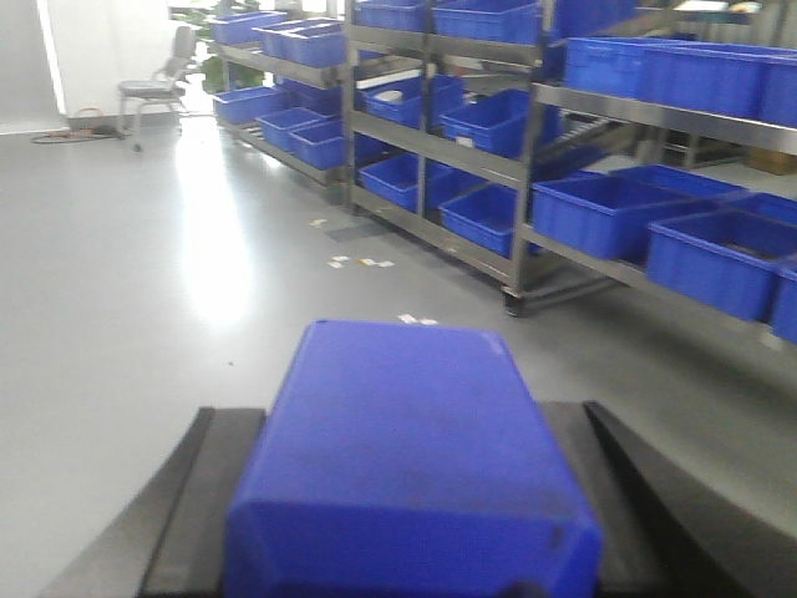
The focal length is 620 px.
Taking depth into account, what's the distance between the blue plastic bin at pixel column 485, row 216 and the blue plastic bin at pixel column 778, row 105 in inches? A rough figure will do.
54
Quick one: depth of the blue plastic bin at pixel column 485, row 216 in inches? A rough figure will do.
110
